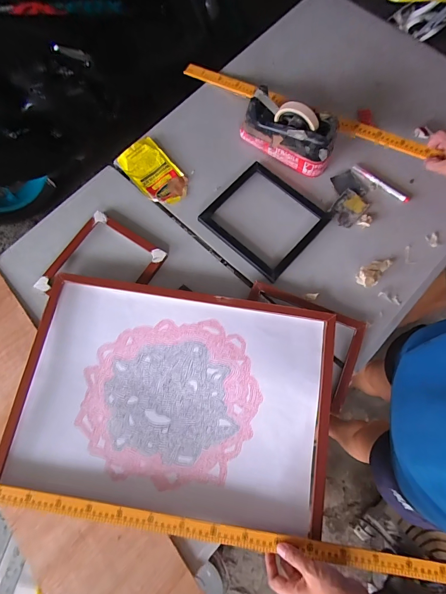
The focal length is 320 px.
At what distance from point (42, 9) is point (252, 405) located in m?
1.344

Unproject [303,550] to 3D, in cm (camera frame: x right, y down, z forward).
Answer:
(12.3, 39.0, 49.9)

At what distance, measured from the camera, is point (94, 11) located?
46.81 inches

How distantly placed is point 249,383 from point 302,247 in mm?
294

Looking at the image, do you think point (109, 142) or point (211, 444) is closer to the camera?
point (211, 444)

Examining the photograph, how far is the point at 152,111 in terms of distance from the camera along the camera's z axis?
1501 mm

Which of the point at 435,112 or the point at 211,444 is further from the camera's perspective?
the point at 435,112

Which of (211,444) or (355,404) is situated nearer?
(211,444)

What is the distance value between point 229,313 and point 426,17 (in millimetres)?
1851

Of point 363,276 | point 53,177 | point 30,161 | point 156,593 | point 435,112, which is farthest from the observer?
point 53,177

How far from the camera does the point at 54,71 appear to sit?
1.209 m

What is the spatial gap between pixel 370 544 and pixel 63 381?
1179 mm

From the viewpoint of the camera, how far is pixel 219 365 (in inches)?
23.61

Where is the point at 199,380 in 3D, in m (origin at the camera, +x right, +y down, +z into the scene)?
(-0.044, 0.154, 0.596)

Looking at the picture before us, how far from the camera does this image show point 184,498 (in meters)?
0.544

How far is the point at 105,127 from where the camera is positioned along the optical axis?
1.405 m

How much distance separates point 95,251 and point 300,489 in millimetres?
589

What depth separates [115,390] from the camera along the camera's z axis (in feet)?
1.960

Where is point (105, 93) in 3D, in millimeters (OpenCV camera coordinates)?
(-479, -832, 1320)

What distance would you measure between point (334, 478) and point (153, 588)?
0.920 metres

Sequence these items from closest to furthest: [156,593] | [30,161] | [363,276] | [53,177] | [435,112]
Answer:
[156,593]
[363,276]
[435,112]
[30,161]
[53,177]

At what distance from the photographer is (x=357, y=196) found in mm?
697

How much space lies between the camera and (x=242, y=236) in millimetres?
678
